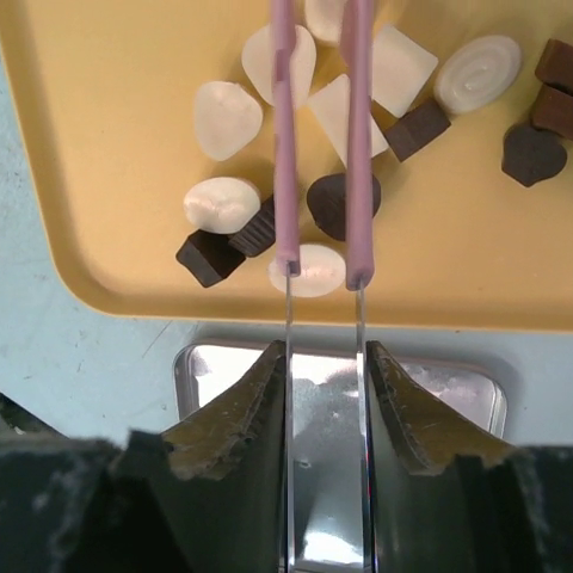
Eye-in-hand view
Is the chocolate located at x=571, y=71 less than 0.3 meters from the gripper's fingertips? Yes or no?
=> yes
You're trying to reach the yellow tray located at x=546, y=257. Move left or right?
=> right
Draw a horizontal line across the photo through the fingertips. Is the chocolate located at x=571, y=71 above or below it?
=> above
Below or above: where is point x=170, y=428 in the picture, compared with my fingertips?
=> below
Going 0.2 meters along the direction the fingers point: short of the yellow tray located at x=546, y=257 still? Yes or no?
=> no
